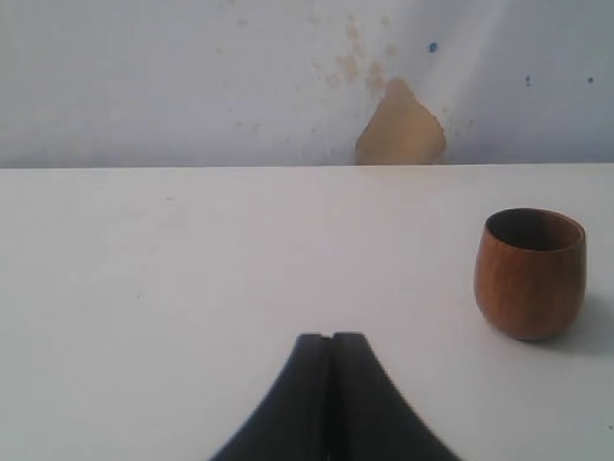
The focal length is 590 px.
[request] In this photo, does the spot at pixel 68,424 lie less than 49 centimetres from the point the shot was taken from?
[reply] Yes
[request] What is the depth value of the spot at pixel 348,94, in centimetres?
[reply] 67.0 centimetres
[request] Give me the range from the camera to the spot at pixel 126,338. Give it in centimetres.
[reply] 44.8 centimetres
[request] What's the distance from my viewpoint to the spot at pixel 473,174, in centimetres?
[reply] 65.1 centimetres
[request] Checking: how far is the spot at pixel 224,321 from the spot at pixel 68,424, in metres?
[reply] 0.124 metres
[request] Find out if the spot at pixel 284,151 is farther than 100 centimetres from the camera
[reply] No
